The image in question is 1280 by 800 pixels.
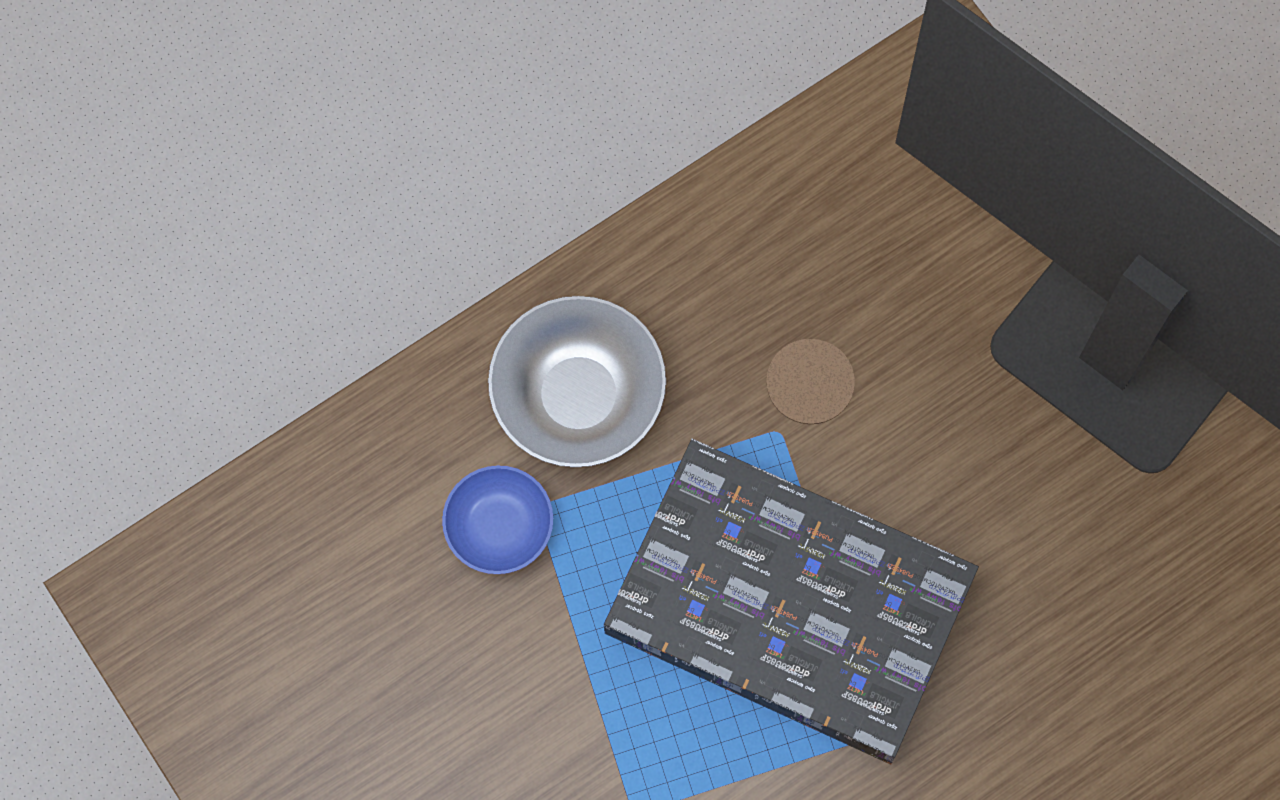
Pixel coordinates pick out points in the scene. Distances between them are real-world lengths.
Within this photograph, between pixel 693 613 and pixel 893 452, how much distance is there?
0.894 feet

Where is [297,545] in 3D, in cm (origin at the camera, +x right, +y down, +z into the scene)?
(-34.2, 14.5, 259.6)

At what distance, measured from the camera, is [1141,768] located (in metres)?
2.524

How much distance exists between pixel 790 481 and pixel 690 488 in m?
0.115

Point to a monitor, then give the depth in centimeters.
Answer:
[1099, 246], 242.3 centimeters

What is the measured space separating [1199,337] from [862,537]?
1.233 ft

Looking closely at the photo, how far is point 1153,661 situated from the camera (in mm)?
2552

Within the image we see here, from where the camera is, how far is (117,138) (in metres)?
3.648

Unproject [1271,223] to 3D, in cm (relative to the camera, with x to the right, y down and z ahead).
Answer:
(87.3, -24.4, 358.9)

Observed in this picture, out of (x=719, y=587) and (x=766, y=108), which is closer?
(x=719, y=587)

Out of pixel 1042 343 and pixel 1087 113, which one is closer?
pixel 1087 113

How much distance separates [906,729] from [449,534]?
48.7cm

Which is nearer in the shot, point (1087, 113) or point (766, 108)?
point (1087, 113)

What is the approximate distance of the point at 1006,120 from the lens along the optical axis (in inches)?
91.81

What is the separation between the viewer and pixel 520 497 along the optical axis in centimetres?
259.7

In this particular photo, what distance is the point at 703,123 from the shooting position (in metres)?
3.641

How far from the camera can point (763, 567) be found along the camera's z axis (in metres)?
2.526

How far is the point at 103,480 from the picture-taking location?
11.541ft

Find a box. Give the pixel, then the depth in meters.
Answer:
(790, 600), 2.517 meters
